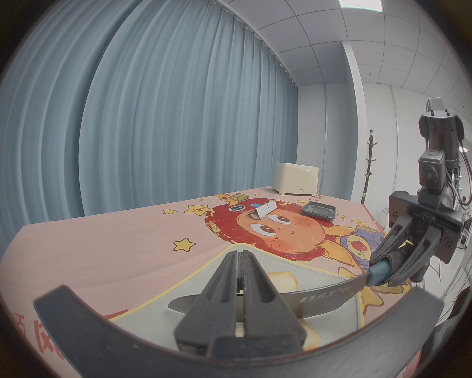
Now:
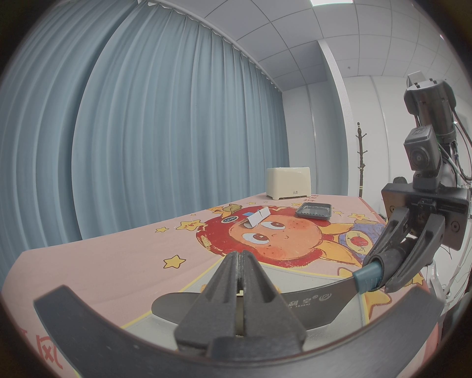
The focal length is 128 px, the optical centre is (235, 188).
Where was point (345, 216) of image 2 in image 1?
[347, 220]
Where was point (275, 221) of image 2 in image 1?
[281, 216]
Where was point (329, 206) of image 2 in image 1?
[333, 208]
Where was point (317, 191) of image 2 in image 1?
[321, 191]
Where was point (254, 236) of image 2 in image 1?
[261, 227]
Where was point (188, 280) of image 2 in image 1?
[199, 264]
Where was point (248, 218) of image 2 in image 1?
[257, 209]
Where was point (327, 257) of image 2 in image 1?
[329, 256]
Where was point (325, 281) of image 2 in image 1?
[327, 277]
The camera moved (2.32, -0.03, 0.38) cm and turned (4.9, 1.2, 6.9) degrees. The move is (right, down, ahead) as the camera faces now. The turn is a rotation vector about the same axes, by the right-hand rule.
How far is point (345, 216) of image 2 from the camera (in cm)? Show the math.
Match in image 1: (347, 220)
Lens distortion: too large to triangulate
Estimated depth: about 30.9 cm
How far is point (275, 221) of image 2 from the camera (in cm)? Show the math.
Match in image 1: (281, 216)
Lens distortion: small
Without the rotation = (281, 216) rotated by (-4.9, -1.2, -6.9) degrees = (283, 222)
Shift in x = 283 - 275 = 8 px, too small to triangulate
Estimated depth: about 33.9 cm
